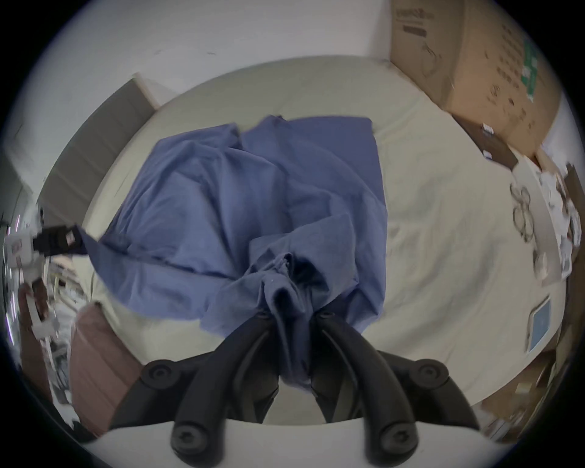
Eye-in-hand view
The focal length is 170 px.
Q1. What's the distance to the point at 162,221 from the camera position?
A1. about 223 mm

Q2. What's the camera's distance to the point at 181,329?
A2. about 163 mm

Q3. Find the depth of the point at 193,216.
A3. about 205 mm

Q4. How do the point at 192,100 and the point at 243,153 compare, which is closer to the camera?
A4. the point at 243,153

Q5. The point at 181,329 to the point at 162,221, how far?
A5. about 166 mm

